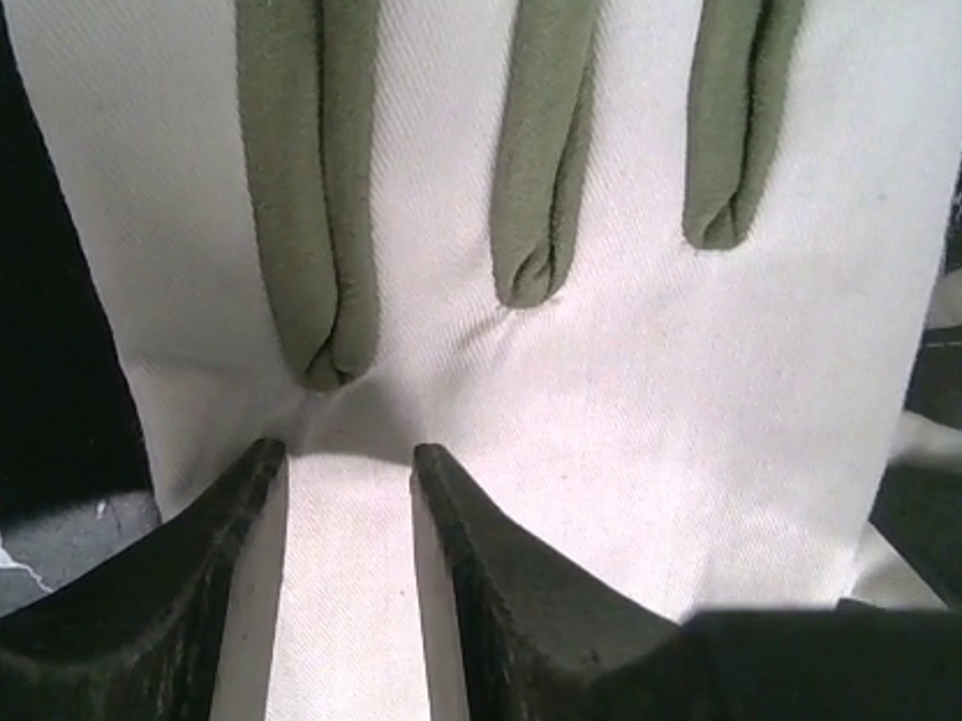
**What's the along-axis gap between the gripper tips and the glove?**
about 2.6 cm

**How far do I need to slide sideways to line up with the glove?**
2.3 cm to the right

